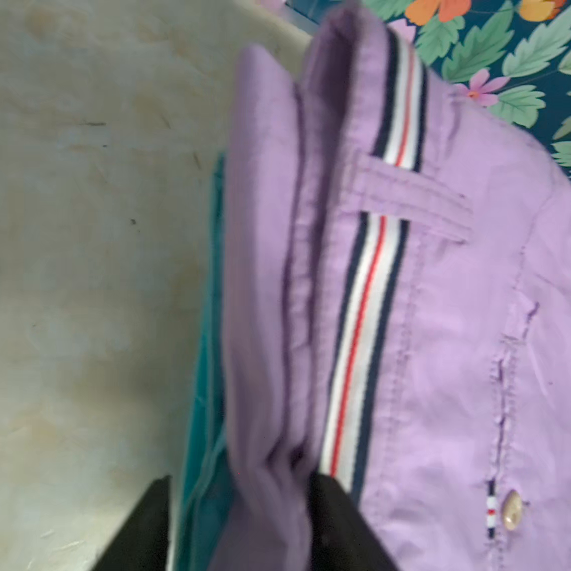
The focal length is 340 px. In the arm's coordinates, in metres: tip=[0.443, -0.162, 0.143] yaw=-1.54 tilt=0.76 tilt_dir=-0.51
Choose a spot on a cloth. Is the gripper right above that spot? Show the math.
Cloth: pixel (471, 355)
Going straight down, the gripper lands at: (255, 492)
Gap right in the image ≈ 0.094 m
Gap up in the image ≈ 0.036 m
Image right, in the arm's axes = (cos(yaw), sin(yaw)) = (cos(-1.54), sin(-1.54)) = (0.031, -1.000)
Image up, in the arm's axes = (-sin(yaw), cos(yaw)) = (1.000, 0.031)
Move = gap right * image right + gap up * image up = 0.094 * (0.031, -1.000) + 0.036 * (1.000, 0.031) = (0.039, -0.093) m
Goal = tip + move = (0.443, -0.162) + (0.039, -0.093) = (0.482, -0.255) m
Distance to move = sqrt(0.039^2 + (-0.093)^2) = 0.101 m
Lined up (within 0.02 m)? 0.101 >= 0.02, so no
